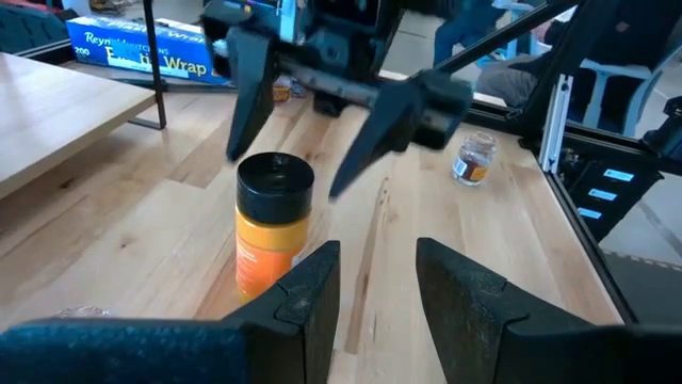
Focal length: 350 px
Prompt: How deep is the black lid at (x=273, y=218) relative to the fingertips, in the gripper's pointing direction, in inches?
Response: 3.0 in

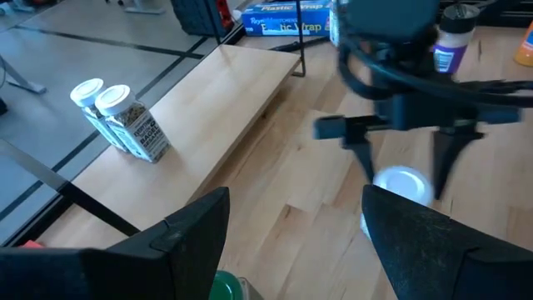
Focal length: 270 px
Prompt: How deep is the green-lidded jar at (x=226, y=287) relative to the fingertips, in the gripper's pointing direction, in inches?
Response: 2.3 in

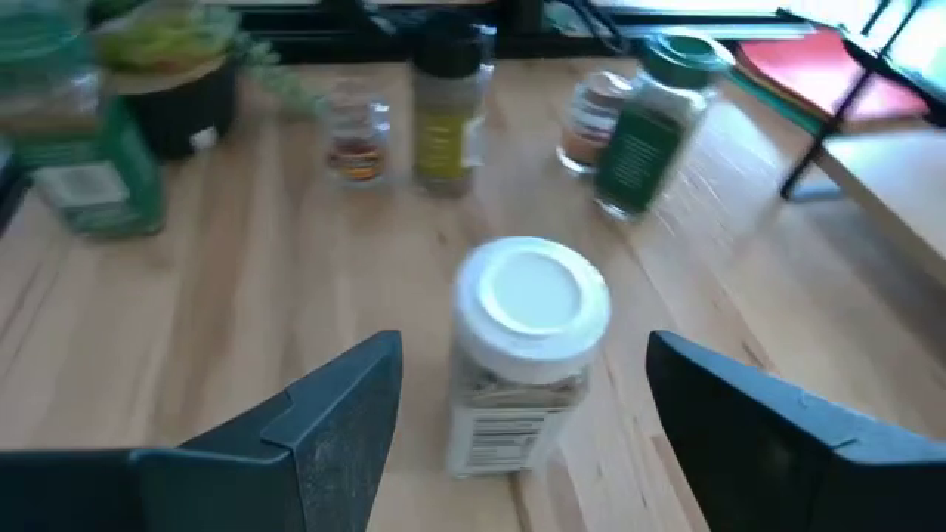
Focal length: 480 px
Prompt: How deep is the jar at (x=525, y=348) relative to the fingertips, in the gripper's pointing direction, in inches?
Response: 0.6 in

